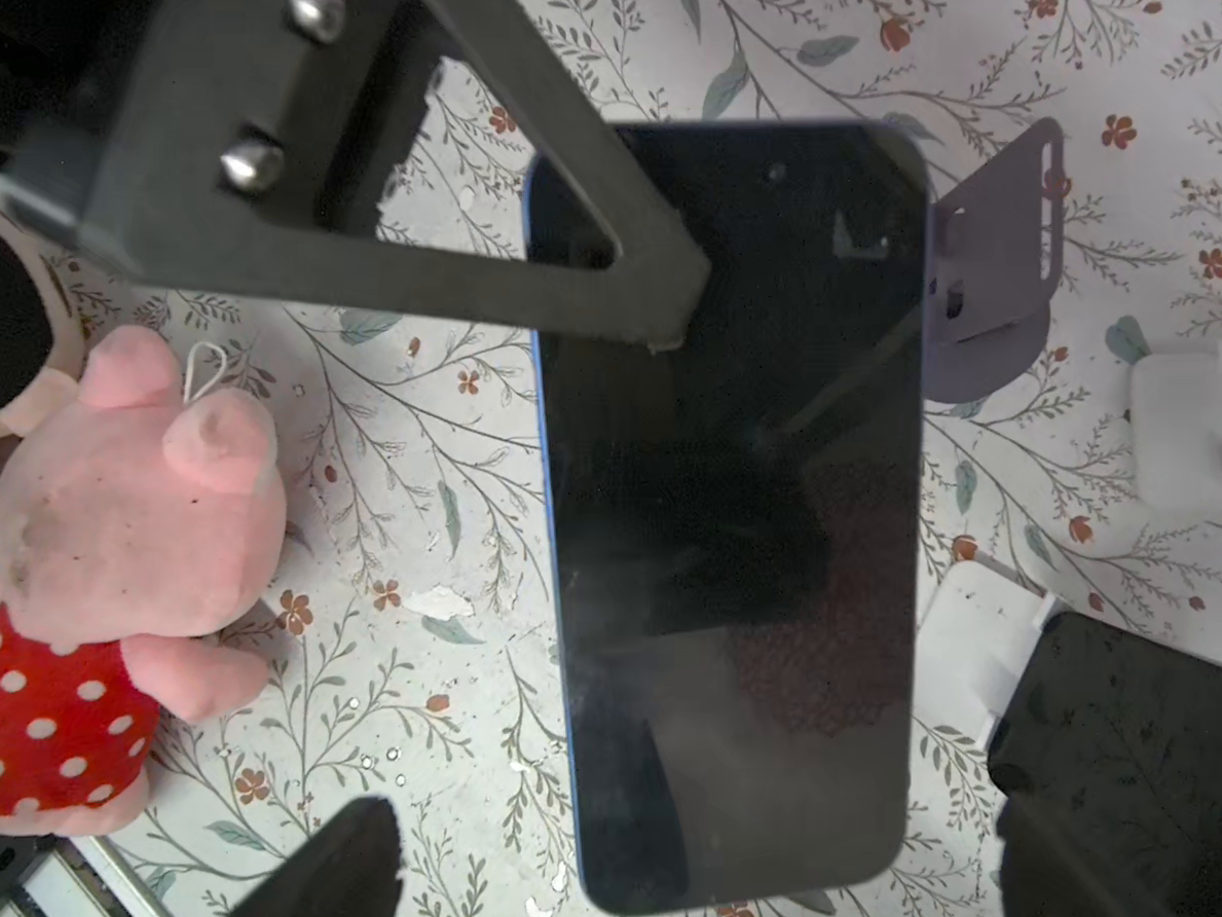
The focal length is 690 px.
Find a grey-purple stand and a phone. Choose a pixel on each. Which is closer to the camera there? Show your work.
Grey-purple stand: pixel (998, 217), depth ≈ 24.4 cm
Phone: pixel (731, 456), depth ≈ 12.6 cm
Compare the depths: 12.6 < 24.4
Closer to the camera: phone
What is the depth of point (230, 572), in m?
0.281
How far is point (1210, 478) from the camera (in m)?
0.308
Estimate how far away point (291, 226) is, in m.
0.094
